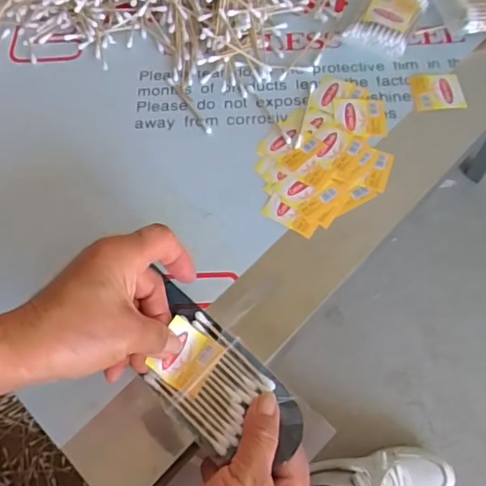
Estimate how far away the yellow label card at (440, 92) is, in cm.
43.9
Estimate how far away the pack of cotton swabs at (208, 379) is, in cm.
32.5
